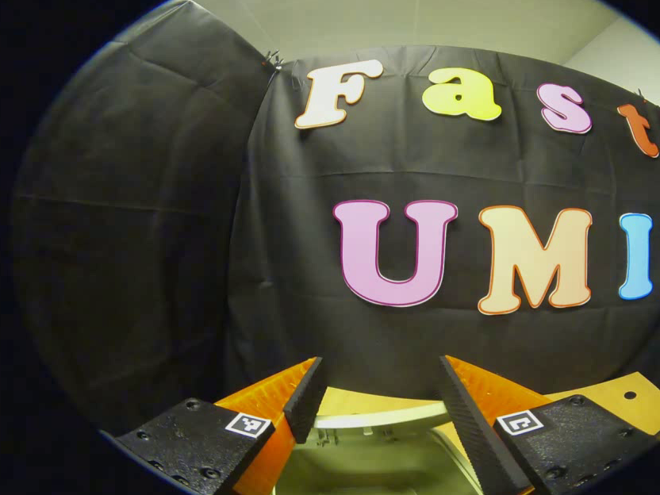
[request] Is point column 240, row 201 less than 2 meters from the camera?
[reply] Yes.
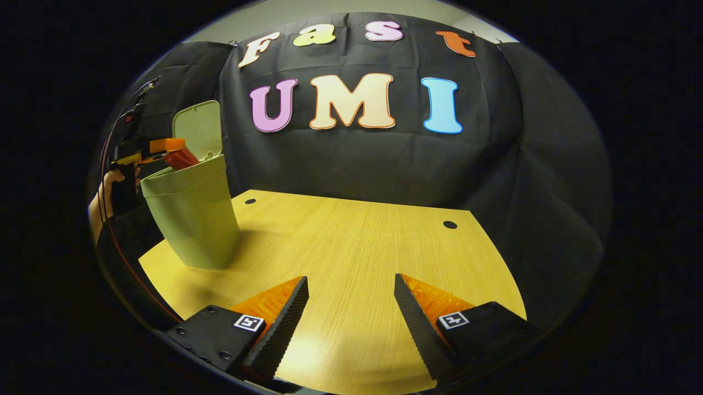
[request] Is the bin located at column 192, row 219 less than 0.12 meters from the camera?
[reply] No.
